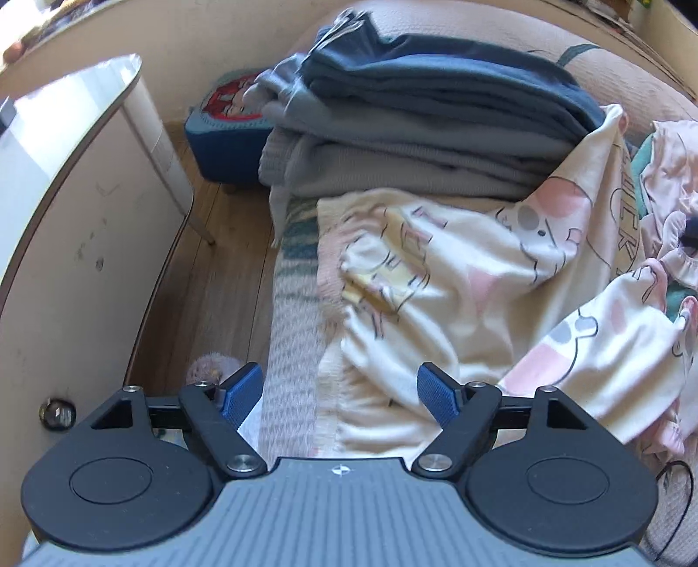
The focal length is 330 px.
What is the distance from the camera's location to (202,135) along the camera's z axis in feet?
1.729

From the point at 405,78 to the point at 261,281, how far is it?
0.515m

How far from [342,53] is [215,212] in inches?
23.81

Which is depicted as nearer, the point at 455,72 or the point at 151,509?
the point at 151,509

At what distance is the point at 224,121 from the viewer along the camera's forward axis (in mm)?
530

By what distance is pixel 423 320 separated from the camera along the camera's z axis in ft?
0.542

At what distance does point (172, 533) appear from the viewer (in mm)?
39

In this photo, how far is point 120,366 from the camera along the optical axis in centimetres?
35.8

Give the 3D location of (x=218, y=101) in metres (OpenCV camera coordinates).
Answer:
(-0.249, -0.395, 0.562)

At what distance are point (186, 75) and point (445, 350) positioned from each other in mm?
857

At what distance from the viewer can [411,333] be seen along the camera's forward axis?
0.545 feet

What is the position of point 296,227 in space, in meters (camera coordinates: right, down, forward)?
(-0.034, -0.052, 0.258)

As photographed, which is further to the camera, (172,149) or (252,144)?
(252,144)

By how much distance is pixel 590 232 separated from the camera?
7.04 inches

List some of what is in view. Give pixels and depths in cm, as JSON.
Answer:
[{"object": "cream garment", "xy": [471, 279], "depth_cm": 16.6}, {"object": "bed", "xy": [292, 349], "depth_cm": 21.9}, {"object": "wood floor", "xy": [217, 271], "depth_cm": 66.1}, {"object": "white cabinet", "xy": [65, 196], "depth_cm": 22.5}]

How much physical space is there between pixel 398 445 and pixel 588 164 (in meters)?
0.233

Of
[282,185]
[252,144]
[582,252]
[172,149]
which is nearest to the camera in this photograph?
[582,252]

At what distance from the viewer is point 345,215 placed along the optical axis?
212 mm
